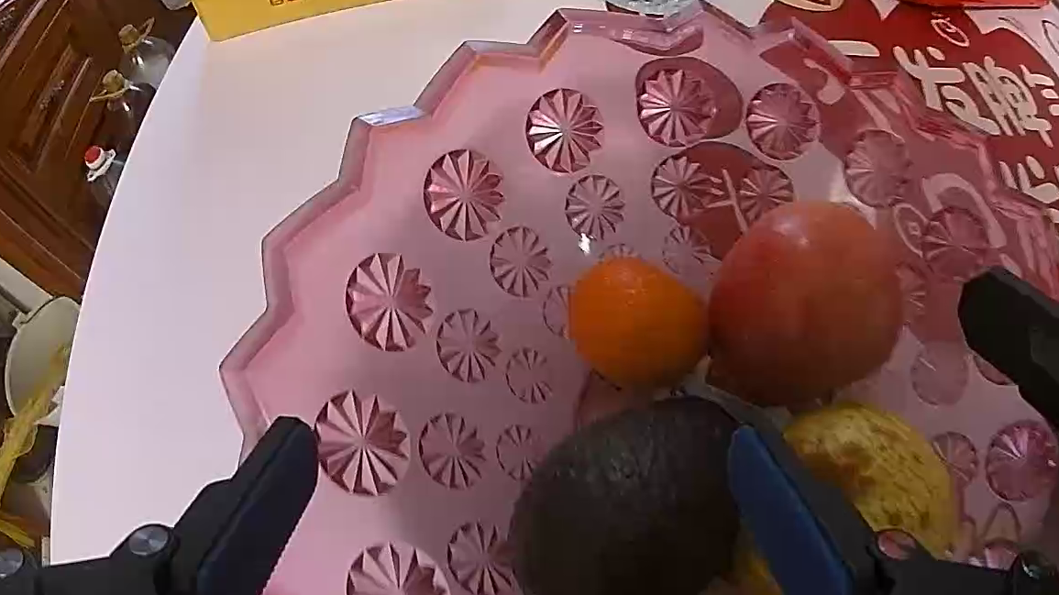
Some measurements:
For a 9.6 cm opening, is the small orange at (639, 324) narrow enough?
yes

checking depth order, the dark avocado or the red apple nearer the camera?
the dark avocado

